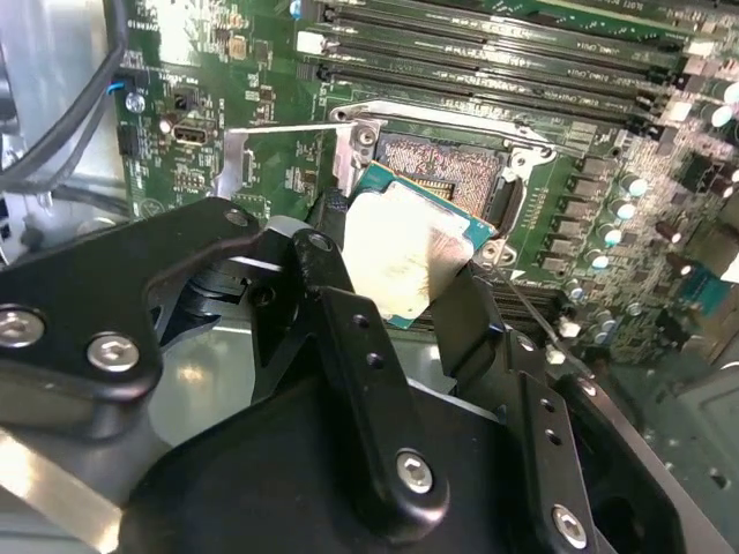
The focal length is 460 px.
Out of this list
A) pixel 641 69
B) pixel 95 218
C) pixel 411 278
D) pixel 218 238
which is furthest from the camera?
pixel 95 218

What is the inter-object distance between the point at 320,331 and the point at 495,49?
0.152 m

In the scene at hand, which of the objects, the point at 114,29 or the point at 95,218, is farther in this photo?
the point at 95,218

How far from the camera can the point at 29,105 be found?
0.683 ft

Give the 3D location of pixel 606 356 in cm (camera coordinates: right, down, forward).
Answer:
(14.4, 4.9, 27.3)

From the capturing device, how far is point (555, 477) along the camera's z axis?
0.243 feet

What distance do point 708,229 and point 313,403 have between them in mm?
234

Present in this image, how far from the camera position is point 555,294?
245 millimetres

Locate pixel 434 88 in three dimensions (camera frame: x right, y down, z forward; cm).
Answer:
(2.8, -7.8, 19.0)

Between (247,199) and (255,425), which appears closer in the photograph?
(255,425)

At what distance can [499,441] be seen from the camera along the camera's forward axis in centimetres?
8.6

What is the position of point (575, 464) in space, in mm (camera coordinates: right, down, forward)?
(37, 33, 80)

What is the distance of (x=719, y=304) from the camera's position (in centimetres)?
23.6

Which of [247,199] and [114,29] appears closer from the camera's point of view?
[114,29]

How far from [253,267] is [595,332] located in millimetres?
222

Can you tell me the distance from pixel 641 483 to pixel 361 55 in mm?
169

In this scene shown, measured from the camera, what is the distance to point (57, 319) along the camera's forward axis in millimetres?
60

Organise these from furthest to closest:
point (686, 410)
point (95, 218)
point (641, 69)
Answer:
1. point (95, 218)
2. point (686, 410)
3. point (641, 69)

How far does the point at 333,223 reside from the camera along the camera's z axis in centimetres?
12.7

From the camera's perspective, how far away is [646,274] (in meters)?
0.241

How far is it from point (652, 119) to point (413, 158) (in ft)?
0.329

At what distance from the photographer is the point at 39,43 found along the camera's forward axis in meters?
0.194

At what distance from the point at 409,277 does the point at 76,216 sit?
0.194 metres
